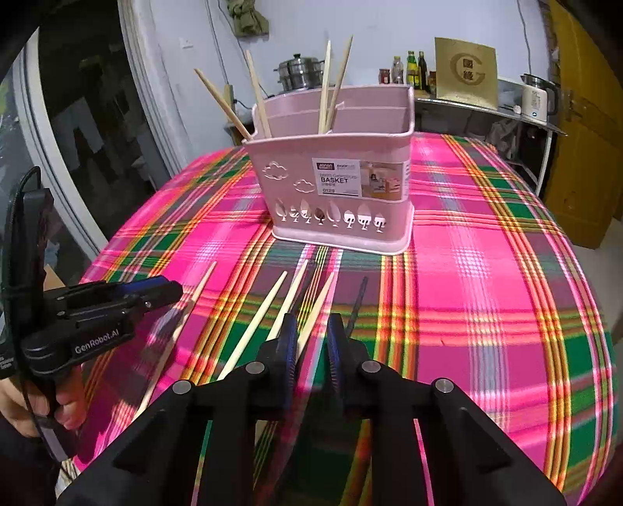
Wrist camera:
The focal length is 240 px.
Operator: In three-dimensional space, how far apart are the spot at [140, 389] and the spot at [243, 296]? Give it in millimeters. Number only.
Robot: 134
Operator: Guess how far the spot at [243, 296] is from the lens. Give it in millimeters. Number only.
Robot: 205
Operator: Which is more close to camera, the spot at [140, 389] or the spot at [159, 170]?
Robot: spot at [140, 389]
